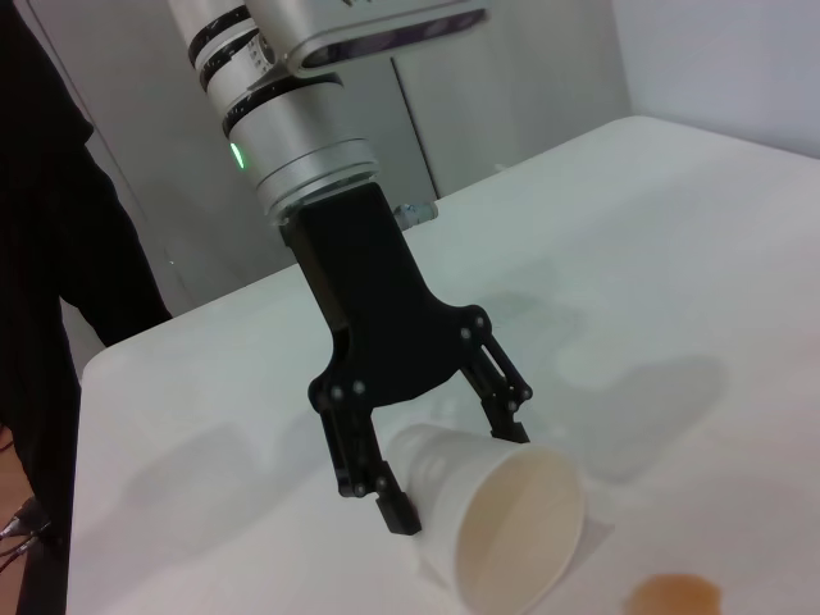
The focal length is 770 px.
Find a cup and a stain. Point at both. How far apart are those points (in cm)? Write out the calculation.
Cup: at (500, 505), depth: about 32.5 cm
Stain: at (664, 595), depth: about 33.4 cm
Difference across the image: about 8.1 cm
Depth difference = 33.4 - 32.5 = 0.9 cm
Distance = sqrt(difference across the image^2 + depth difference^2) = sqrt(8.1^2 + 0.9^2) = 8.1 cm
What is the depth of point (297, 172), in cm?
30.3
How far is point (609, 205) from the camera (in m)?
0.67
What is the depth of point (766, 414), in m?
0.41
